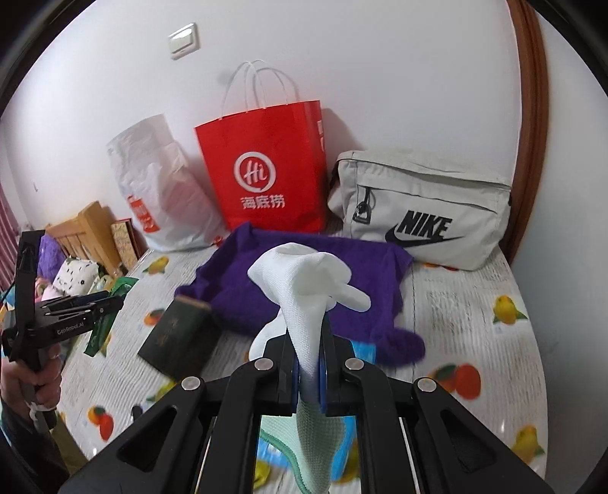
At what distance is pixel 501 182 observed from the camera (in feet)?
0.946

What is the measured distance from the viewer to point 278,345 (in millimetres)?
92

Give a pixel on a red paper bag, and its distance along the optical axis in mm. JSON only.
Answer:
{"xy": [266, 178], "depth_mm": 420}

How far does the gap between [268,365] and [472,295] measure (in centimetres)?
38.5

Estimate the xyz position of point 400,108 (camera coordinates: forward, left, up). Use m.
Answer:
(0.382, -0.188, 0.309)

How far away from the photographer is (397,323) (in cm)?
31.3

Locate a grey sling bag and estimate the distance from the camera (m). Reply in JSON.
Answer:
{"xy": [421, 212], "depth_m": 0.348}

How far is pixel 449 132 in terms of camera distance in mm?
385

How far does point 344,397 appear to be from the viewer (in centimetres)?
6.5

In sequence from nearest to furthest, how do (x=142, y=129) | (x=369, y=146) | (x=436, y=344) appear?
(x=436, y=344) → (x=142, y=129) → (x=369, y=146)

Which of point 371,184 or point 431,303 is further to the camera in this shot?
point 371,184

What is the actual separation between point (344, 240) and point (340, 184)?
11.4 centimetres

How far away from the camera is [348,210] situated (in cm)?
42.2

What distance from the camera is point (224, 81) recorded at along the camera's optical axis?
394mm

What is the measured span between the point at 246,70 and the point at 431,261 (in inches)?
21.60

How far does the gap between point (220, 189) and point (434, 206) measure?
419 millimetres

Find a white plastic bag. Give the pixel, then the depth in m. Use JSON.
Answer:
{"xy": [163, 190], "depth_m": 0.397}

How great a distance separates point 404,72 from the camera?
0.329 metres

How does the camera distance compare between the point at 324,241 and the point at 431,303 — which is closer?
the point at 431,303

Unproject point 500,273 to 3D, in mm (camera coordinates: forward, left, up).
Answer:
(346, -375, -30)
